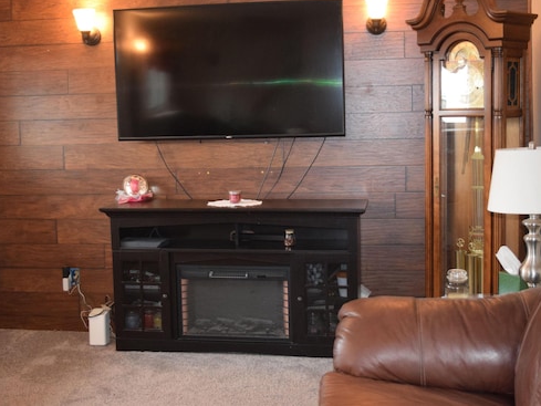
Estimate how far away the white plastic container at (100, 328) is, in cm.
452.0
